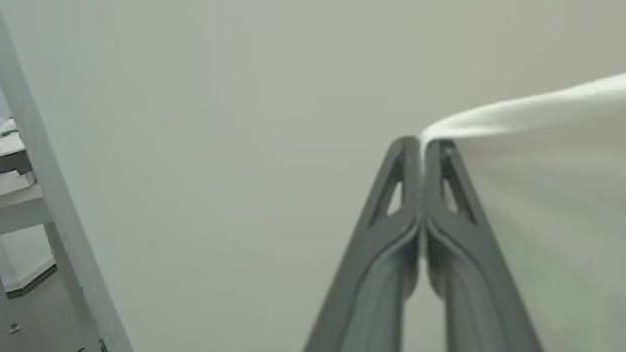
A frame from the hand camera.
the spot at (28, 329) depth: 2.270 m
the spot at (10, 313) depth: 2.485 m
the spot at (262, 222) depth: 0.495 m
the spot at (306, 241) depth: 0.500 m
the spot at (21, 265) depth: 2.765 m
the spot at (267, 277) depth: 0.515 m
